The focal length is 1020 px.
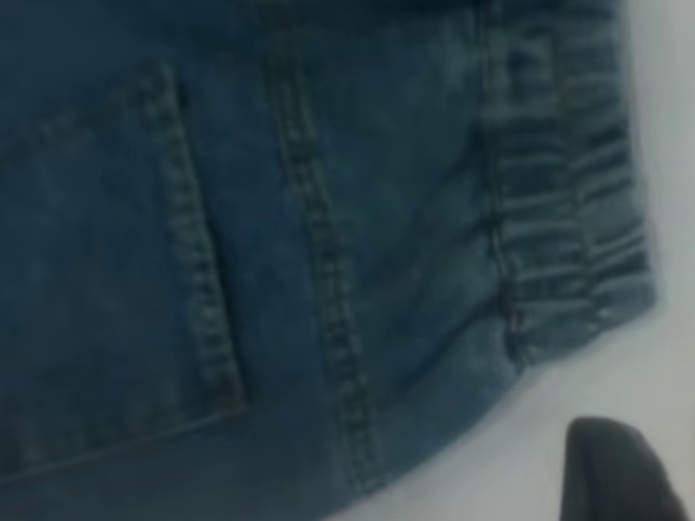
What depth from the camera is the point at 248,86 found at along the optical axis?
337 mm

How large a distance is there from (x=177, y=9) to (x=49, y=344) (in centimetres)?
12.2

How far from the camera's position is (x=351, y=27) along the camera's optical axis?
32.8 centimetres

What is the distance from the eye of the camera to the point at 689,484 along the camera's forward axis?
0.940 ft

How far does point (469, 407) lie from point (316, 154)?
0.093 metres

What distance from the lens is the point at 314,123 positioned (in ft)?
1.074

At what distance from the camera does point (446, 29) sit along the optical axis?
0.320 metres

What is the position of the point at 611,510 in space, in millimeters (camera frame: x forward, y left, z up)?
(112, -28, -27)

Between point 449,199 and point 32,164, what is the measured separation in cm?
15.3

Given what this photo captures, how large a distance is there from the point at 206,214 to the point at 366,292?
0.204 ft

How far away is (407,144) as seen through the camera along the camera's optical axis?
0.316 metres

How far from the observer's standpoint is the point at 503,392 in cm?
29.5

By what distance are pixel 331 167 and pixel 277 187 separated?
2.0 cm

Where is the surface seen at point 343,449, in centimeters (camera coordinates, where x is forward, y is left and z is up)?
(31.1, 0.1, -5.7)

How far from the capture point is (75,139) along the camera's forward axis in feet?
1.171

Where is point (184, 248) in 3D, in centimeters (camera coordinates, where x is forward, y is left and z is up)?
(33.7, 5.4, 0.4)

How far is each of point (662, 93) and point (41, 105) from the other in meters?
0.210

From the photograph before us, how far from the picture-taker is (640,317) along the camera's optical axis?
28.4 cm
